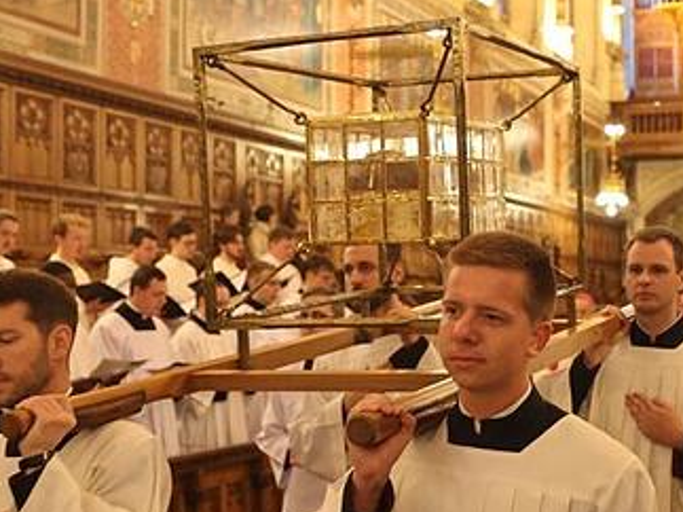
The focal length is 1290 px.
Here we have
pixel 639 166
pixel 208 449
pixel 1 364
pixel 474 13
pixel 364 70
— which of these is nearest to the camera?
pixel 1 364

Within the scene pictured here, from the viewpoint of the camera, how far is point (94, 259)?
10.8 metres

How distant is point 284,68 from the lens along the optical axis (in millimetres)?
3602

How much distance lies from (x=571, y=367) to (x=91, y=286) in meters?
4.24

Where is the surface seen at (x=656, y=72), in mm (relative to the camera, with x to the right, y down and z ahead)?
(6927, -4020, 28312)

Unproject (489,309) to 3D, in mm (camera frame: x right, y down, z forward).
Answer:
(273, 99, 2372)

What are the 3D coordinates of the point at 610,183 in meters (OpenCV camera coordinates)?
(4.96, -1.35, 23.71)

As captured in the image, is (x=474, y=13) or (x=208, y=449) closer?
(x=208, y=449)

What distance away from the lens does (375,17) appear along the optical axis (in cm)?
1640

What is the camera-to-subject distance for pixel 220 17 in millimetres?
13136

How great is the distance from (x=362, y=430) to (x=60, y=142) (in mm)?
8945

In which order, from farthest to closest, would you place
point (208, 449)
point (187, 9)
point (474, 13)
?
point (474, 13), point (187, 9), point (208, 449)

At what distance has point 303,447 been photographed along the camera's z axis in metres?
4.48

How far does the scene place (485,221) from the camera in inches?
138

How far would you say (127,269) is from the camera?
9.67 meters

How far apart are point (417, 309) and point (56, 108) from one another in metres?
7.52

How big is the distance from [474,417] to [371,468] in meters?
0.28

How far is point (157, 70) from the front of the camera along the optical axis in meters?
12.2

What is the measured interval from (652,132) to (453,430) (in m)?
24.4

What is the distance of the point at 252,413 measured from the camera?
8697mm

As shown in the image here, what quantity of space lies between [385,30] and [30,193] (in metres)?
7.64

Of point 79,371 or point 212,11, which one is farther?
point 212,11

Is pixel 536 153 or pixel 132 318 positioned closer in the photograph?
pixel 132 318
